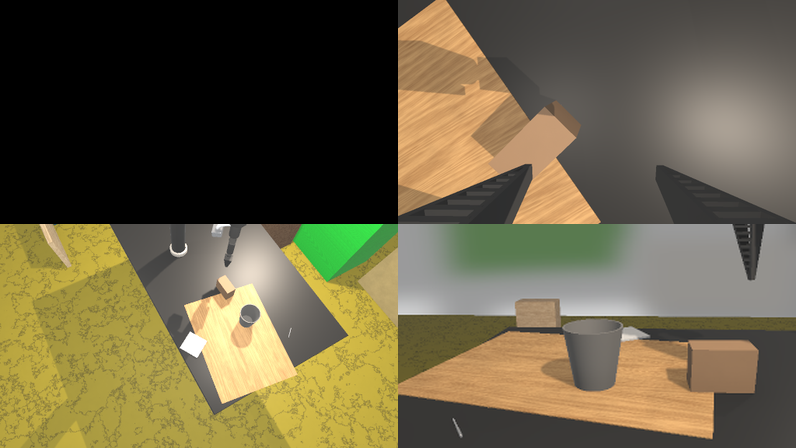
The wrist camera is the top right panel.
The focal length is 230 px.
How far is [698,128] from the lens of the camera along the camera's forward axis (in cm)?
30.4

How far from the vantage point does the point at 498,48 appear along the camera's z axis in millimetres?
290

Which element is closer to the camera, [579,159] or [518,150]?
[518,150]

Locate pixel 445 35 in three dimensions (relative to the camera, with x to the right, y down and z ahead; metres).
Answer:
(-0.192, -0.096, 0.287)

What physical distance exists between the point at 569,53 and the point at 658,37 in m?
0.114

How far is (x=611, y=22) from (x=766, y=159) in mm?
277

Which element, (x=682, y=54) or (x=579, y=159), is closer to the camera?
(x=682, y=54)

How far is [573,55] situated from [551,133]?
109 mm

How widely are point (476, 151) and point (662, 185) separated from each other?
27.1 cm

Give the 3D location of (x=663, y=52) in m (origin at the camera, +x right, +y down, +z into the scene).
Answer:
(0.085, -0.076, 0.289)

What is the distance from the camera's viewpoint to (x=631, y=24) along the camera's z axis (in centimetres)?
28.4

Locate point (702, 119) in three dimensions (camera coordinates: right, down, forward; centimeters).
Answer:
(14.0, 1.0, 30.2)

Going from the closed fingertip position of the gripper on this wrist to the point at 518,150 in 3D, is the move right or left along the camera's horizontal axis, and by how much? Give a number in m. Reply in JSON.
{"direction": "left", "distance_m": 0.082}

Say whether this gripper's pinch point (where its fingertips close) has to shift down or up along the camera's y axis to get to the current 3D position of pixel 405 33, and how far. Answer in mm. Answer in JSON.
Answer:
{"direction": "up", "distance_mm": 138}

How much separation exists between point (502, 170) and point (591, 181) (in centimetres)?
12.3

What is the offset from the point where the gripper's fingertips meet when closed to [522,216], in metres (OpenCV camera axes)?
(-0.104, 0.110, 0.178)

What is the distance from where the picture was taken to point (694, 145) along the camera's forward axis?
0.308 meters

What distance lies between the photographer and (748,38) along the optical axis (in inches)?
11.24

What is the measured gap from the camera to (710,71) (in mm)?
292

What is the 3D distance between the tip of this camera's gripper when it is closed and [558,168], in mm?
179

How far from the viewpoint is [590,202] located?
0.322 metres

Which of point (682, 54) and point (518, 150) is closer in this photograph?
point (518, 150)

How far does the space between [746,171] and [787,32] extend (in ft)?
0.609

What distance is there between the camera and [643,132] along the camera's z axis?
30.6 cm

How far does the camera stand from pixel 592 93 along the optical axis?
0.298 metres
